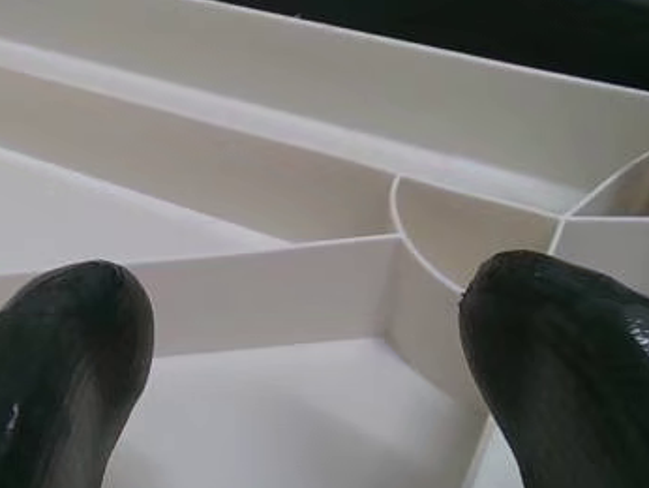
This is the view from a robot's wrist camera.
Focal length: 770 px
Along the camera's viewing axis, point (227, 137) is 20.3cm out.
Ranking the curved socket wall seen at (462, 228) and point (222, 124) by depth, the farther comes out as point (222, 124).
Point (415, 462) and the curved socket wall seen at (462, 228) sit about 5.1cm from each other.
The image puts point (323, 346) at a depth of 17.3cm.
